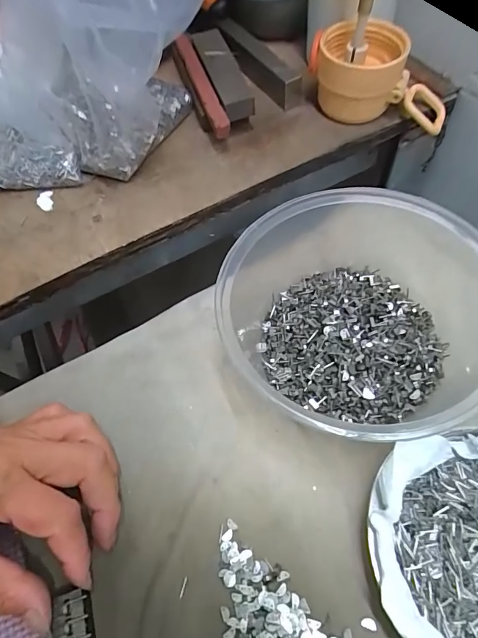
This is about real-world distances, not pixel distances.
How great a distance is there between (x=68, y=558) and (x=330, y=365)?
0.541 feet

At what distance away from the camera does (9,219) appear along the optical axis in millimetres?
311

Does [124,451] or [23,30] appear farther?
[23,30]

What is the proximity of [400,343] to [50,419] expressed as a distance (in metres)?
0.201

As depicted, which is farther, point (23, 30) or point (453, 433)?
point (23, 30)

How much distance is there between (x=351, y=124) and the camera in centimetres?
32.9

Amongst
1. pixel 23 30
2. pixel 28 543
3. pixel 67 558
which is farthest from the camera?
pixel 23 30

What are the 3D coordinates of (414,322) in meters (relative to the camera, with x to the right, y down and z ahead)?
(0.105, 0.002, 0.245)

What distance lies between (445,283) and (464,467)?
0.369 feet

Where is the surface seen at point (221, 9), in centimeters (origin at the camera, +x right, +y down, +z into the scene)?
(-1.6, -27.4, 36.3)

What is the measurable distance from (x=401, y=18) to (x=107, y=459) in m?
0.402

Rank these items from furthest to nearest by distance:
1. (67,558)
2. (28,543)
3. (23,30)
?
(23,30)
(28,543)
(67,558)

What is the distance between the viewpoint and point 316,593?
7.81 inches

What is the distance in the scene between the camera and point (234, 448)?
237 mm

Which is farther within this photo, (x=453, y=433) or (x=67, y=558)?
(x=453, y=433)

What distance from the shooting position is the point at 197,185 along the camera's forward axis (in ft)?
1.024

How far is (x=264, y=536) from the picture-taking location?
0.702 ft

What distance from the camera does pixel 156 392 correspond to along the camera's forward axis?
259mm

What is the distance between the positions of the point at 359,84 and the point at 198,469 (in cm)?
28.5

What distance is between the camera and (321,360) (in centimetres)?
24.0

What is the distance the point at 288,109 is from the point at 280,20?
0.288 ft

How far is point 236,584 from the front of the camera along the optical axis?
0.667 ft

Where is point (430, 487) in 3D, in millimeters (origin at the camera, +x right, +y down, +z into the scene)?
(100, 88, 215)
